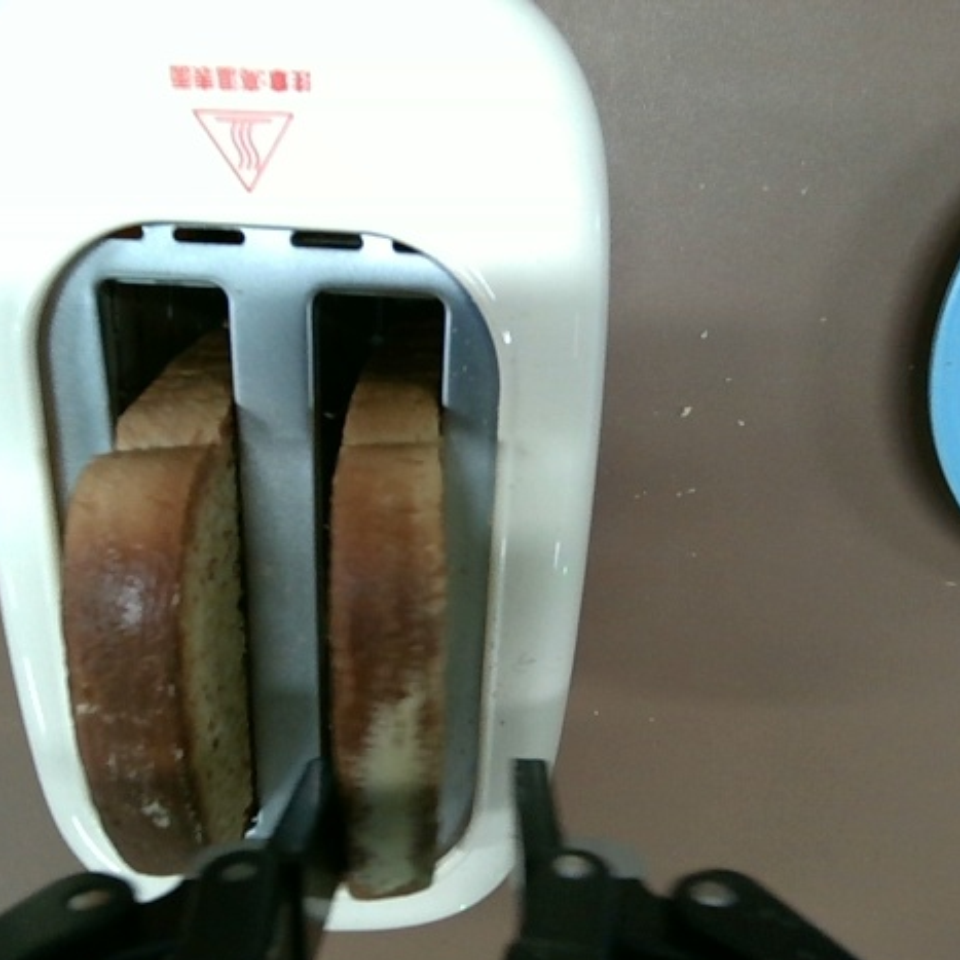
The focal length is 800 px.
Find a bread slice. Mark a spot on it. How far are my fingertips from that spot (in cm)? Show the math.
Where the fingertips would meet: at (428, 802), depth: about 16.4 cm
Bread slice: at (153, 539), depth: about 13.4 cm
Ahead = object depth - fingertip depth = 13.4 - 16.4 = -3.0 cm
Right of the fingertips: about -4.5 cm
Down from the fingertips: about -5.6 cm
Total distance = sqrt(ahead^2 + right^2 + down^2) = sqrt((-3.0)^2 + (-4.5)^2 + (-5.6)^2) = 7.8 cm
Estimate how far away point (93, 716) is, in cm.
13.5
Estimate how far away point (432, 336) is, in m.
0.173
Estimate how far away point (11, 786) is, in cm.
38.9
